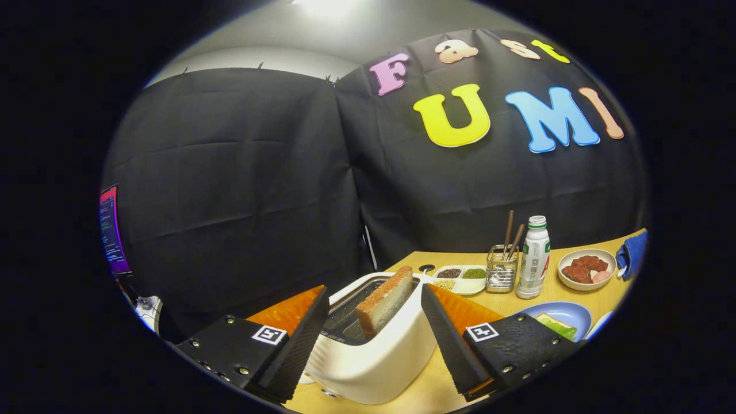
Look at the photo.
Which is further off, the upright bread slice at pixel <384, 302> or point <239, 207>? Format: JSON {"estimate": "point <239, 207>"}
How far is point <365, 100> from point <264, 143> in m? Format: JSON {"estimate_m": 0.645}
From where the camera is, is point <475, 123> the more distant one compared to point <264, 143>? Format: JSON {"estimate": false}
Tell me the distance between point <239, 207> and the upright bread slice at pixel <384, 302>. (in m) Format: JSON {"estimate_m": 0.739}
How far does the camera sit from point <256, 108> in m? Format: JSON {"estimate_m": 0.676}
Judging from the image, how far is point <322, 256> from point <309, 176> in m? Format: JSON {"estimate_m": 0.447}
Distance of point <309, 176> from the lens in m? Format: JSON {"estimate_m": 0.866}
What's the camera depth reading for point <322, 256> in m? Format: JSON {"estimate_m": 0.867}
